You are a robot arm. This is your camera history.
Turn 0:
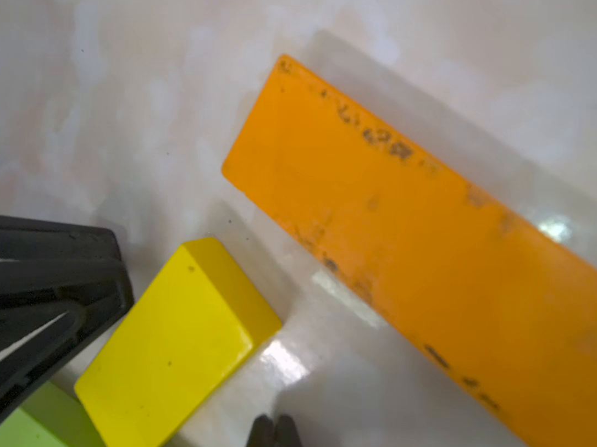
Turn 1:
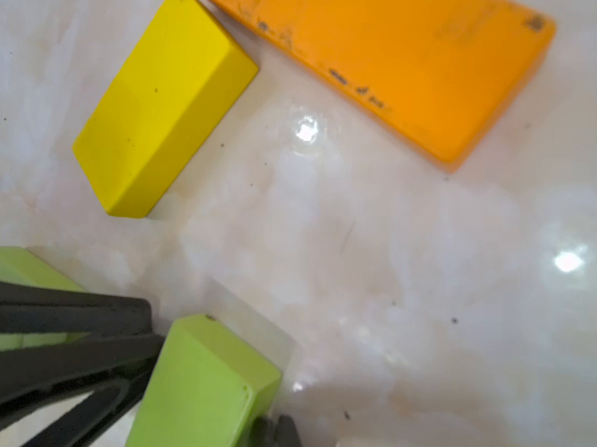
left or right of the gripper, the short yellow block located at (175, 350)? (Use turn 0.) It's left for the short yellow block located at (175, 350).
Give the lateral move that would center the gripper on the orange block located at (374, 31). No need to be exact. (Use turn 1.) 2 cm to the right or so.
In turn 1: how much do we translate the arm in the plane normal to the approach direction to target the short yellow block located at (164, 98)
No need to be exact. Go 3 cm to the left and 7 cm up.
